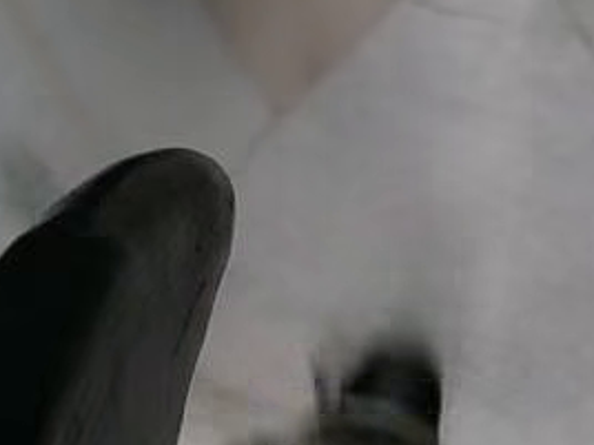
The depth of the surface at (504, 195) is 62.5 cm.
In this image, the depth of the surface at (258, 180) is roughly 64.9 cm.
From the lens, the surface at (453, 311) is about 63.2 cm away.
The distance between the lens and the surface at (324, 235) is 64.3 cm.
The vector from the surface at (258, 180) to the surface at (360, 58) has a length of 11.3 cm.
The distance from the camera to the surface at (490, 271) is 62.8 cm.
